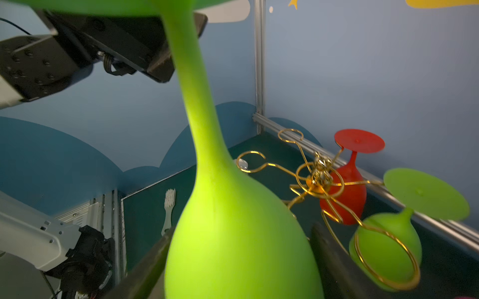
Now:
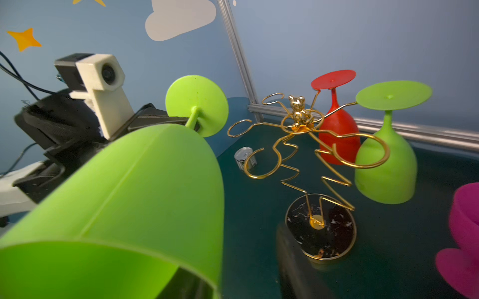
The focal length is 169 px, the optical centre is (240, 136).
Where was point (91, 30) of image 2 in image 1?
out of view
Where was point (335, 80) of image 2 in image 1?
[360, 142]
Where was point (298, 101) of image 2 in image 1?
[324, 162]
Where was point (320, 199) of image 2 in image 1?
hidden
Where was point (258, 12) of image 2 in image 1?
[293, 27]
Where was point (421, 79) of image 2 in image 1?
[434, 158]
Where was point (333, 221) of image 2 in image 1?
hidden
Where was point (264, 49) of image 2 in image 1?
[287, 66]
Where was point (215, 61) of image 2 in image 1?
[234, 60]
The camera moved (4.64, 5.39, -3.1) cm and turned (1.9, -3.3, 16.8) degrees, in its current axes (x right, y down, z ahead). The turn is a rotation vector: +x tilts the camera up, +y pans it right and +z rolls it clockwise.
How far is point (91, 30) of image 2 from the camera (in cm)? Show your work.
In image 1: out of view, so can't triangulate
Estimated depth ≈ 52.3 cm
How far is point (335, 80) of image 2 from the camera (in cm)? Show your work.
In image 1: (360, 142)
Lens distortion: small
Corrected for the turn = (360, 142) rotated by (-1.9, 3.3, -16.8) degrees = (372, 110)
Disparity in x = 372 - 335 = 37 px
Pixels from centre = 372 - 240 = 132 px
Depth = (focal length · move right - pixels from centre · move ahead) / disparity = (169 · 4.64 - 132 · (-3.1)) / 37 = (784.16 - (-409.2)) / 37 = 1193.36 / 37 = 32.3 cm
